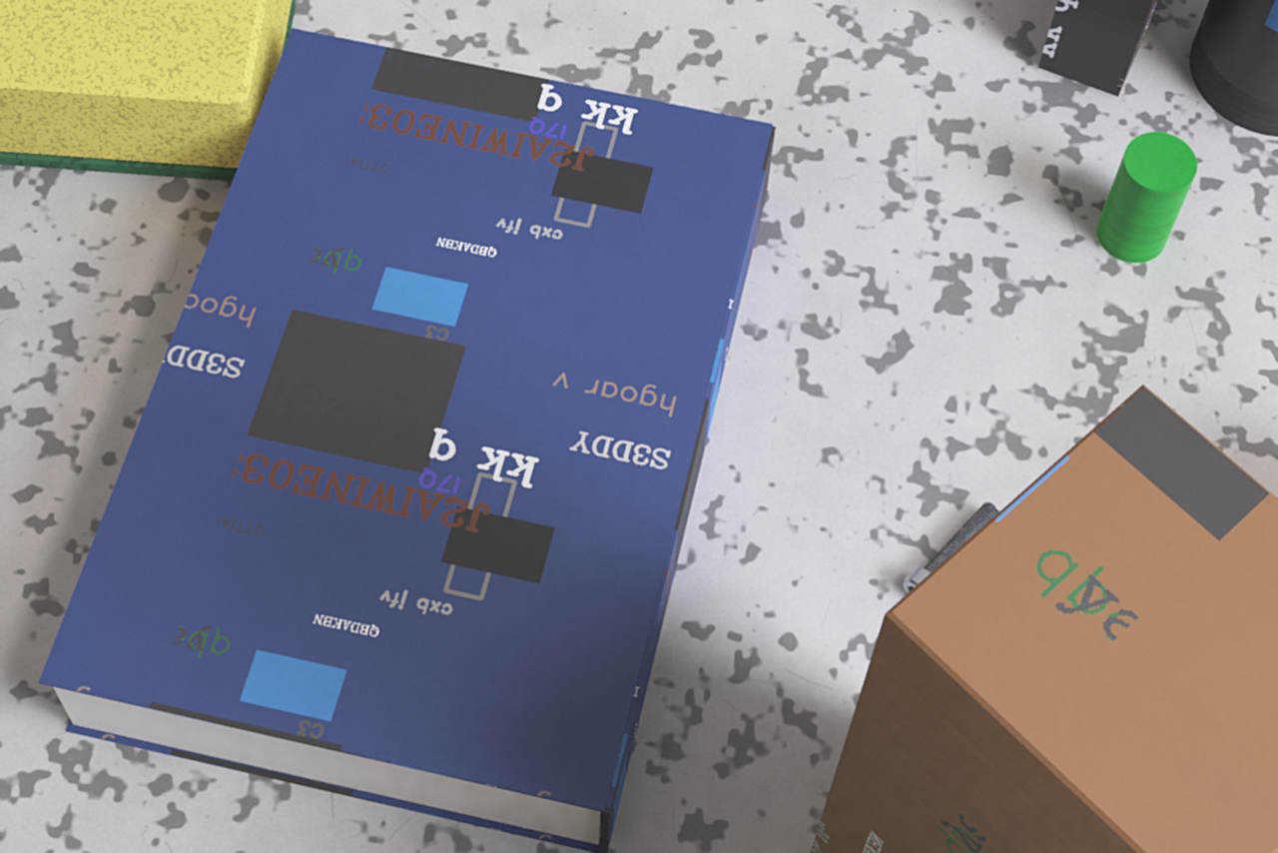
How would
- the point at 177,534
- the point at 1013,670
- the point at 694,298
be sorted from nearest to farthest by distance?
the point at 1013,670
the point at 177,534
the point at 694,298

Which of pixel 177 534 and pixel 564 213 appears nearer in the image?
pixel 177 534

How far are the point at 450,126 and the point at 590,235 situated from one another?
0.05 m

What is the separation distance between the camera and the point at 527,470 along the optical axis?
22.25 inches

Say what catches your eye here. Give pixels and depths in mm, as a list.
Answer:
- book (424, 442): 568 mm

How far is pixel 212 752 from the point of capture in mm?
557

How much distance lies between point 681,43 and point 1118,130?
0.14 metres

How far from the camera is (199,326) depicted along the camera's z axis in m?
0.58

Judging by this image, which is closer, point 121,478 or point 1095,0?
point 121,478

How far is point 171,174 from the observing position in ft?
2.11

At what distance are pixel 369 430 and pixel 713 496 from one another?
3.84 inches

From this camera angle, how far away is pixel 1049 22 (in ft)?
2.25

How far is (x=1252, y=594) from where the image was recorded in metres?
0.37

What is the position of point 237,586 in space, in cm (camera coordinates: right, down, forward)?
(-10.1, 4.0, 54.7)

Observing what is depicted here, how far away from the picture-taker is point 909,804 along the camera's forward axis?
41.8 cm

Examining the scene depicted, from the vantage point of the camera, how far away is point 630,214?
1.984ft

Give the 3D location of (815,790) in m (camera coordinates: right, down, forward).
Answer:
(0.045, 0.093, 0.561)

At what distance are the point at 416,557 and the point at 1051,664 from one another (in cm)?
22.5
